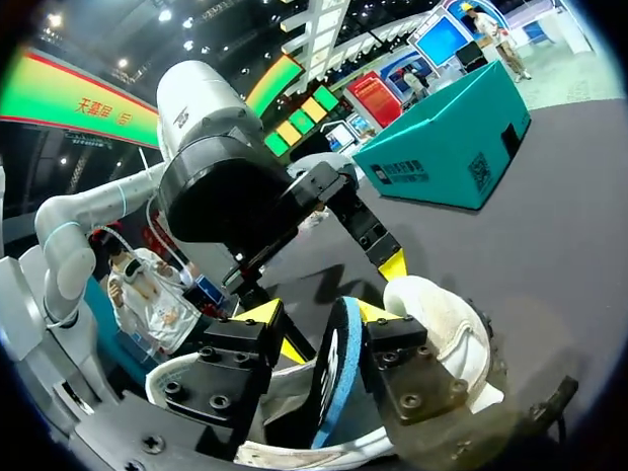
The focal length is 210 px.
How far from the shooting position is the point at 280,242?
0.166 metres

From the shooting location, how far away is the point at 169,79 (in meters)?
0.170

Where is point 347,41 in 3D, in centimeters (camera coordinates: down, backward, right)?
(-731.0, -554.8, 127.8)

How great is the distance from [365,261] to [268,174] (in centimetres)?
29.1

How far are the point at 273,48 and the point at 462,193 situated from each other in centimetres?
784.7

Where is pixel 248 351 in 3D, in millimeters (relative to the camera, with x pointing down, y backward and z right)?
(47, -75, -26)

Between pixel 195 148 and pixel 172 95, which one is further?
pixel 172 95

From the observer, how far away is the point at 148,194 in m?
0.473

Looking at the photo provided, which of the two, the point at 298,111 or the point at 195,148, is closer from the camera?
the point at 195,148

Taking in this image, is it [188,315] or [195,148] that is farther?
[188,315]

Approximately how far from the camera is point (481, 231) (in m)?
0.206

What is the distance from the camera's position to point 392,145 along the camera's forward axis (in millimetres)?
321

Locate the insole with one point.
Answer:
(337,381)

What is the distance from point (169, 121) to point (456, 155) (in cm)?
33.0

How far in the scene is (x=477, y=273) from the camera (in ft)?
0.569

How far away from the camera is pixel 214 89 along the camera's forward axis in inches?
6.27

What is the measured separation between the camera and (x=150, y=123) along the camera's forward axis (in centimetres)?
408.8

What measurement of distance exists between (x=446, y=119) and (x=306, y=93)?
8.255m
